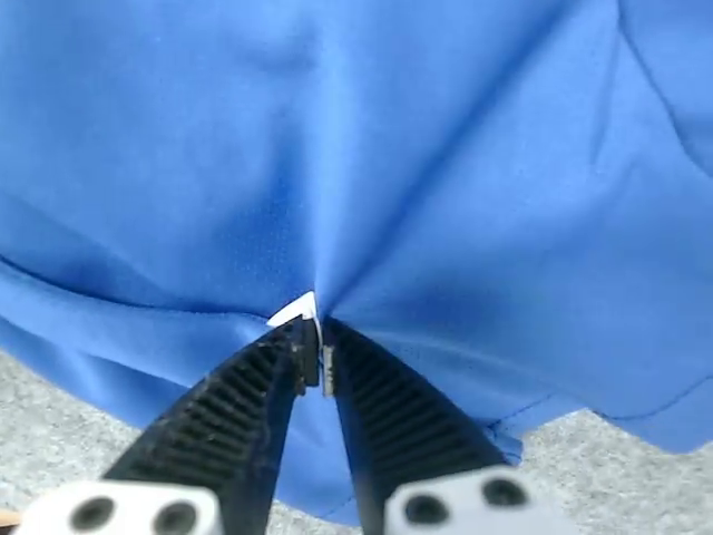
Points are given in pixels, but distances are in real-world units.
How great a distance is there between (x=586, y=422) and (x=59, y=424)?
0.603ft

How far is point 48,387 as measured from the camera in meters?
0.177

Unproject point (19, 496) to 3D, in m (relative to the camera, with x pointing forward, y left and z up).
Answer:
(0.212, 0.140, -0.099)

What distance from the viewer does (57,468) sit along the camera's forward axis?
7.88 inches

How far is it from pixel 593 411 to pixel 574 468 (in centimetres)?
3.1

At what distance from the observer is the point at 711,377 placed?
0.469 feet

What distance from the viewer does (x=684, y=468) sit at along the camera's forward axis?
0.556 ft

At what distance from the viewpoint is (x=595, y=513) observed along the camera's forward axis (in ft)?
0.614

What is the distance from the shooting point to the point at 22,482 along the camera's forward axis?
0.207 metres

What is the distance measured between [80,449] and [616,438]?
7.54 inches

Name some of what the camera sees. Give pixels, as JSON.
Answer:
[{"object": "blue shirt", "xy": [446, 166]}]

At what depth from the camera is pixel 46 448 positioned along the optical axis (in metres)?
0.195

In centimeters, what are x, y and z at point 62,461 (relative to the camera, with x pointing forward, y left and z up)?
(19.8, 11.2, -7.8)

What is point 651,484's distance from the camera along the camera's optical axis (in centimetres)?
17.6
